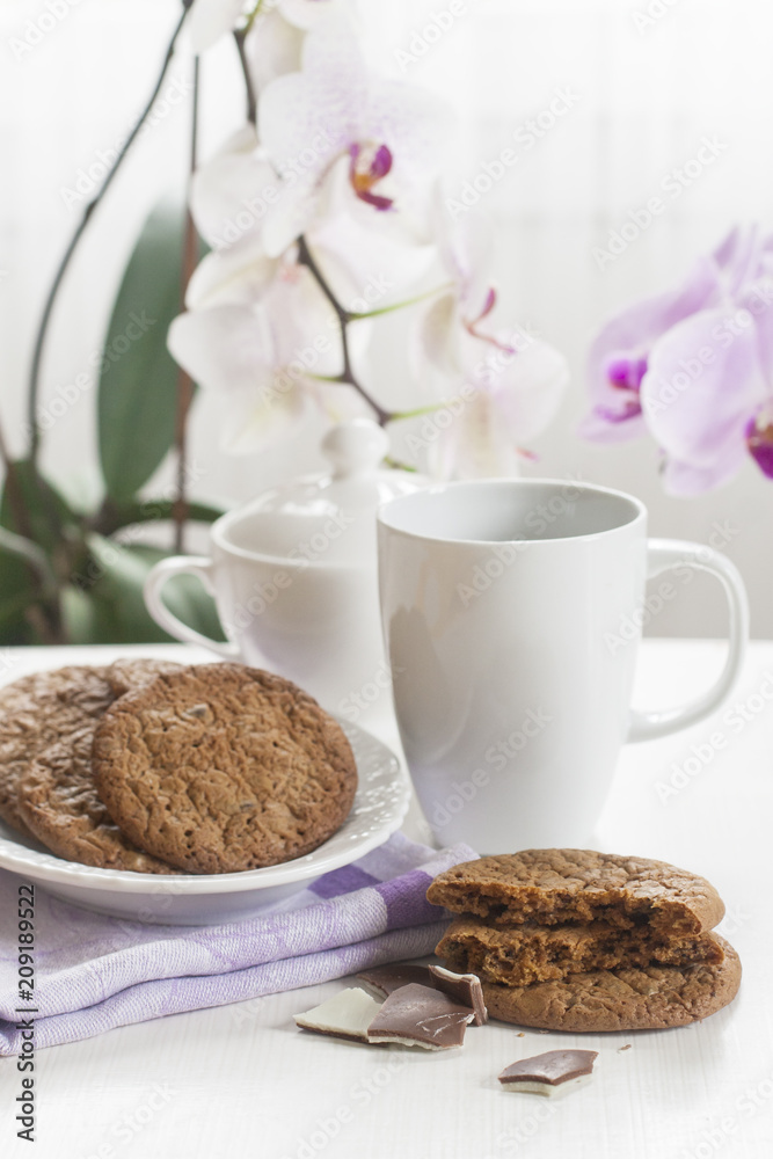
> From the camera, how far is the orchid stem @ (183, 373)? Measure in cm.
Close to 88.6 centimeters.
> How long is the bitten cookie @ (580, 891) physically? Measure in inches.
Roughly 3.0 inches at its longest.
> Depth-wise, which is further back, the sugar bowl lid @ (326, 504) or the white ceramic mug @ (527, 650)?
It would be the sugar bowl lid.
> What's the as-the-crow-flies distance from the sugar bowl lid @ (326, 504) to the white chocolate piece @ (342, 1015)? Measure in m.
Approximately 0.211 meters.
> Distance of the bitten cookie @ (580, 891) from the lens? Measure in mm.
Maybe 473 millimeters.
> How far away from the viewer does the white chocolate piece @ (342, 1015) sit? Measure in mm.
The depth is 469 millimeters.
